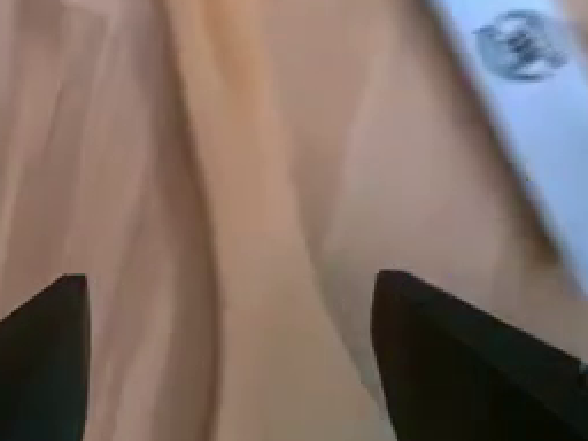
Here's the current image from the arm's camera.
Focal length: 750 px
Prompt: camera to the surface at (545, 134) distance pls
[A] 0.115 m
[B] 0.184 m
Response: [B]

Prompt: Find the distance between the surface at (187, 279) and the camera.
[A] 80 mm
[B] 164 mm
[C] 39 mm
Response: [B]

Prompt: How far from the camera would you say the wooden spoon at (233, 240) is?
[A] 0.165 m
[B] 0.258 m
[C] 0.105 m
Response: [A]

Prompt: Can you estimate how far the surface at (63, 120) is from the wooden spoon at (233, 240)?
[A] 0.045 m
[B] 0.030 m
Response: [A]

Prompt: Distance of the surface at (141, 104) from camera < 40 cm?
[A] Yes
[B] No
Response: [A]

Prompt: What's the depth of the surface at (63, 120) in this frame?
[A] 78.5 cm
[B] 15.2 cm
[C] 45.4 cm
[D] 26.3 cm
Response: [B]

